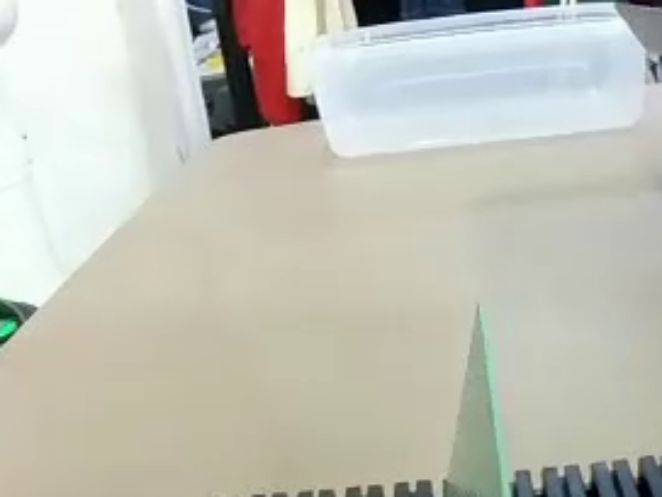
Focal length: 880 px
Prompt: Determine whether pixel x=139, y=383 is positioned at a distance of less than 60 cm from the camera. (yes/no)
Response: Yes.

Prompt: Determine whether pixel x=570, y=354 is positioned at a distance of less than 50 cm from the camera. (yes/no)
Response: Yes.

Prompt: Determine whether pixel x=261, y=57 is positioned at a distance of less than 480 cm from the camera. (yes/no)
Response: Yes.

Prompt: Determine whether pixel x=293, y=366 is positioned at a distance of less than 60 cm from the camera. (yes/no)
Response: Yes.

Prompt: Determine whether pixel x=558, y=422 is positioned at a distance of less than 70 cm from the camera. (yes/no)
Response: Yes.

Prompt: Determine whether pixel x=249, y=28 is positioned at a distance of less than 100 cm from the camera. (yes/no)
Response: No.

